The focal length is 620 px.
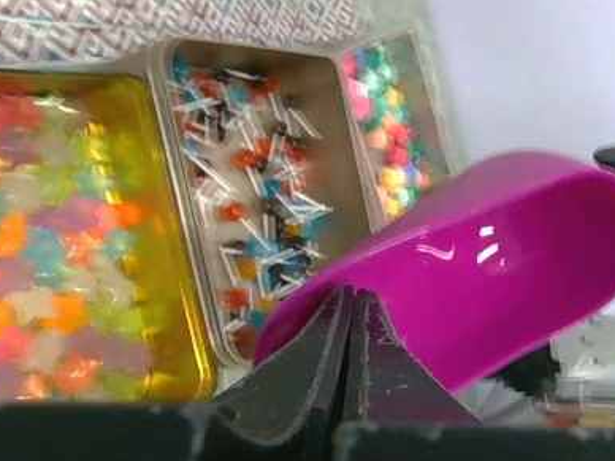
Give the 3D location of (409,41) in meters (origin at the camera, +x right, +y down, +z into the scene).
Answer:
(0.104, -0.191, 0.620)

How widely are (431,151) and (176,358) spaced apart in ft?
1.347

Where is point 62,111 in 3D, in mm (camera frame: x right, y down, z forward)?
(-122, -60, 327)

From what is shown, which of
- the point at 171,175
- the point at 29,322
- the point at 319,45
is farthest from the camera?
the point at 319,45

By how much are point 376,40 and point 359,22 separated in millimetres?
67

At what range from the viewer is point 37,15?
33.4cm

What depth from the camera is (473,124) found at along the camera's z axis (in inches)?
34.51

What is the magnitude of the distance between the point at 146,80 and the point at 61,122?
47mm

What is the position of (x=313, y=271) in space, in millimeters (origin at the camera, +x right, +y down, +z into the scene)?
(6, 33, 494)

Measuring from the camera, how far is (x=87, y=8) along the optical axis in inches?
14.24

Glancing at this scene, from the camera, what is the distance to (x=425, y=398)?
0.082 meters

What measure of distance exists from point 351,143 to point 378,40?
14.8cm

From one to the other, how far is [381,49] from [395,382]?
0.568 meters

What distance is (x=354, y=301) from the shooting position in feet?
0.437

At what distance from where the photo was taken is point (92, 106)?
1.113ft

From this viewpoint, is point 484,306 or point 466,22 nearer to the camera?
point 484,306

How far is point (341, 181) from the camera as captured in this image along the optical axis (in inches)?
19.93

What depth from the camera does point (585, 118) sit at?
79.5cm

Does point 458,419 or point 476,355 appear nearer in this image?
point 458,419

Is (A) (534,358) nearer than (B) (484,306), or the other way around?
(B) (484,306)

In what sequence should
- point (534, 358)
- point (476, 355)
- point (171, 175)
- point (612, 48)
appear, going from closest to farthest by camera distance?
1. point (476, 355)
2. point (171, 175)
3. point (534, 358)
4. point (612, 48)

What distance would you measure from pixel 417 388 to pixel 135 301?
11.15 inches

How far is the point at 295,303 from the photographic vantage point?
0.144 m
